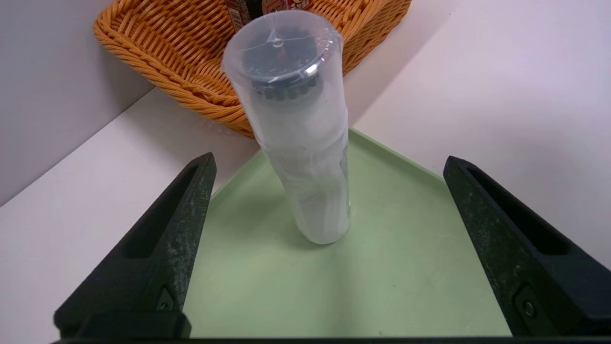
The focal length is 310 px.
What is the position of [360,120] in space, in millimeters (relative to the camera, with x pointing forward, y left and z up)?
(274, -49, 47)

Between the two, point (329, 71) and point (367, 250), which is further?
point (367, 250)

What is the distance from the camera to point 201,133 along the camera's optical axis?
293mm

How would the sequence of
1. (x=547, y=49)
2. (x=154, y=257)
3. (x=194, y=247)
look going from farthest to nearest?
(x=547, y=49) > (x=194, y=247) > (x=154, y=257)

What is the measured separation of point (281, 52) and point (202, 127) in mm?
216

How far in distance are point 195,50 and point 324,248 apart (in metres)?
0.245

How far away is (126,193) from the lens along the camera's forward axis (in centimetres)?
27.0

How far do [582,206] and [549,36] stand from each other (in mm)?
181

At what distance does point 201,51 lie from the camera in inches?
12.77

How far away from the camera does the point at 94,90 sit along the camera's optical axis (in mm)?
289

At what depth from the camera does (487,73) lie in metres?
0.279

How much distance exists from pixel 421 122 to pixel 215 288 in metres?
0.210

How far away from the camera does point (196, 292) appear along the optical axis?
215 mm

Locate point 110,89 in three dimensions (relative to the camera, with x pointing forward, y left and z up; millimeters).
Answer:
(299, 191, 83)

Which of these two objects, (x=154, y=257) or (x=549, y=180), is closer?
(x=154, y=257)

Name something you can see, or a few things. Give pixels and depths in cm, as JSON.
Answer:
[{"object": "white bottle", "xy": [300, 138], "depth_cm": 11.5}]

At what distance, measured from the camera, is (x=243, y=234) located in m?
0.232

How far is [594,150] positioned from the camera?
8.93 inches
